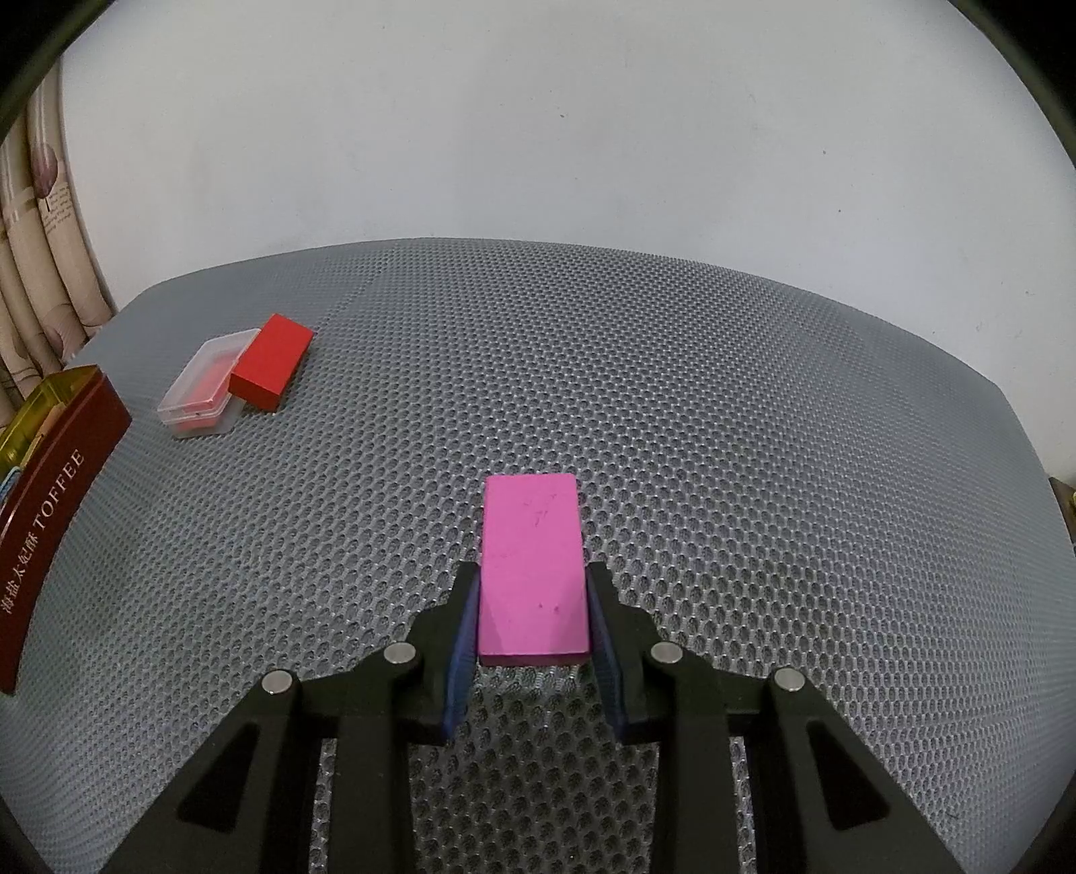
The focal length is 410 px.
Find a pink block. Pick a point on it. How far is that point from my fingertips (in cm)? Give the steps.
Where the fingertips would meet: at (546, 565), depth ≈ 12.9 cm
Pink block: at (532, 596), depth ≈ 11.1 cm
Forward = object depth - fingertip depth = 11.1 - 12.9 = -1.8 cm
Right of the fingertips ≈ -0.4 cm
Down from the fingertips ≈ 0.4 cm
Distance = √(forward² + right² + down²) = √((-1.8)² + (-0.4)² + 0.4²) = 1.9 cm
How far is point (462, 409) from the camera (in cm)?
20.9
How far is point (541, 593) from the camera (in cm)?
11.1
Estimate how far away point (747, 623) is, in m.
0.135
